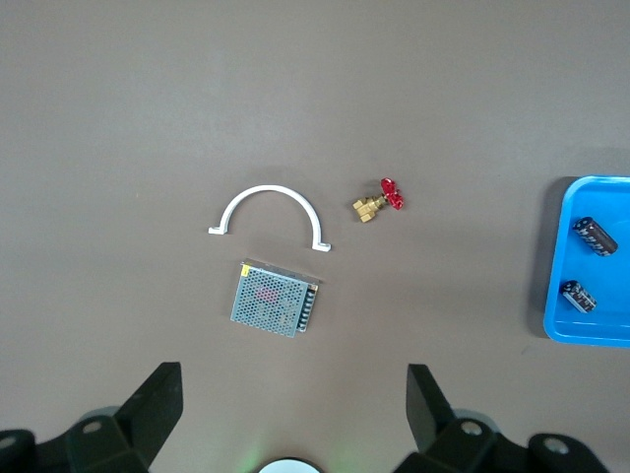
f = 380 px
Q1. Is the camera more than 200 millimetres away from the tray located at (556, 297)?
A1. Yep.

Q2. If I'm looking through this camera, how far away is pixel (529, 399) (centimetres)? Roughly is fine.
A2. That's 65 centimetres.

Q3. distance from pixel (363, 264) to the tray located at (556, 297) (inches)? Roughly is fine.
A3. Roughly 12 inches in a straight line.

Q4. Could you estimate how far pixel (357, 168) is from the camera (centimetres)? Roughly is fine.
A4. Roughly 61 centimetres from the viewpoint.

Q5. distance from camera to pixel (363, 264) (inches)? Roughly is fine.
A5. Maybe 25 inches.

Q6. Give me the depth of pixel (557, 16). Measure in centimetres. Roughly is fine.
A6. Its depth is about 55 centimetres.

